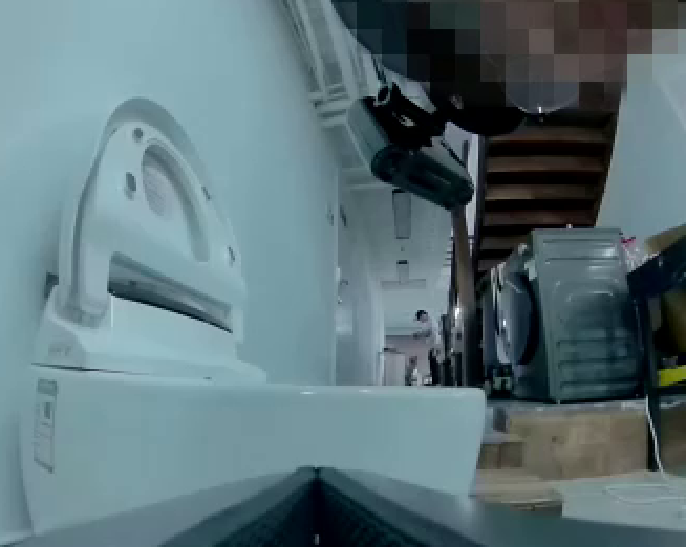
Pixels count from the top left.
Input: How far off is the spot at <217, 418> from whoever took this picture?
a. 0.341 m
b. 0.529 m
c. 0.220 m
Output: c. 0.220 m
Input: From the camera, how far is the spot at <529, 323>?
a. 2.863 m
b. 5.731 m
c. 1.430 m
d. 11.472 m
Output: c. 1.430 m
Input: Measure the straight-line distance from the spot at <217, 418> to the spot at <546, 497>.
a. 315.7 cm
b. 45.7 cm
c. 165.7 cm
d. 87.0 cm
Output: d. 87.0 cm
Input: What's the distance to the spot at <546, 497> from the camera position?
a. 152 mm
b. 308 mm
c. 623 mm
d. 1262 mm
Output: c. 623 mm
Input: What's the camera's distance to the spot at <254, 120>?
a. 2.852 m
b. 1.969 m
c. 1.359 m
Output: c. 1.359 m
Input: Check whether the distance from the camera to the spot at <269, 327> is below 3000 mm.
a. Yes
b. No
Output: a. Yes
